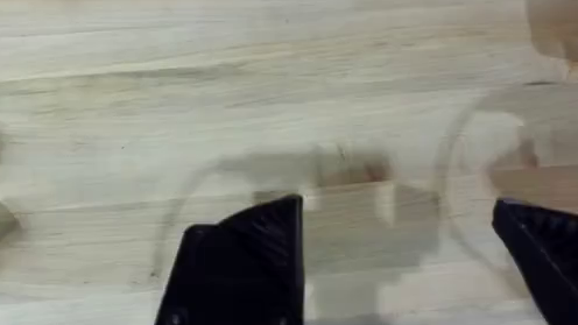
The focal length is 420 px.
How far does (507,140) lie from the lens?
44.6cm

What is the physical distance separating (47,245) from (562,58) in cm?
57.7

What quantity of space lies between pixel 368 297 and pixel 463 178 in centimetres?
16.0

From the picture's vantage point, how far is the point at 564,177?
1.449 feet

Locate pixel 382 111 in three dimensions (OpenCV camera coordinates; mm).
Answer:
(100, -54, 450)

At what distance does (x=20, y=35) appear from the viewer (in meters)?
0.461

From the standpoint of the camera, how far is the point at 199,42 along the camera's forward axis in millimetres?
459

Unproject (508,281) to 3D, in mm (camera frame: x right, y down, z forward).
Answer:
(230, 124, 431)

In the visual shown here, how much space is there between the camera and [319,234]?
437 mm

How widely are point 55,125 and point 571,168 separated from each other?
54.6 cm

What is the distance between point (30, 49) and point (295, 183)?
0.310 metres

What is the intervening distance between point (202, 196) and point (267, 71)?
148 millimetres

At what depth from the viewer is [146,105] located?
453 mm

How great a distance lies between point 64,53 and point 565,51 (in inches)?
21.05

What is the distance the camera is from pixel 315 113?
0.450 metres

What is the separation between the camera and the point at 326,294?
0.431m

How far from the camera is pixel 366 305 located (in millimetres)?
430

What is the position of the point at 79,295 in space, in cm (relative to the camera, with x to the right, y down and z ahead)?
(-21.2, 13.5, 43.4)
